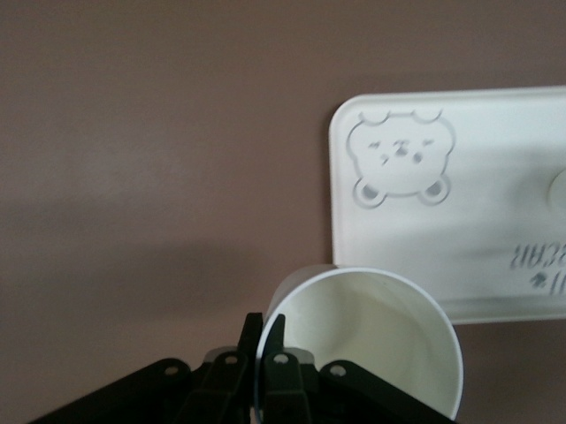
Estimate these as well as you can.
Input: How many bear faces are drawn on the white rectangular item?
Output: One
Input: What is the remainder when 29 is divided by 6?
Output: The remainder is 5.
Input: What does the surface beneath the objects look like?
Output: A plain brown surface
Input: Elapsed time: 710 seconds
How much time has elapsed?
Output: 710 seconds
Input: Is the gap between the camera and the tray at 495,212 smaller than 800 mm? Reply YES or NO.
Output: YES.
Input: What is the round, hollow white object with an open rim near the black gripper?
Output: A cup
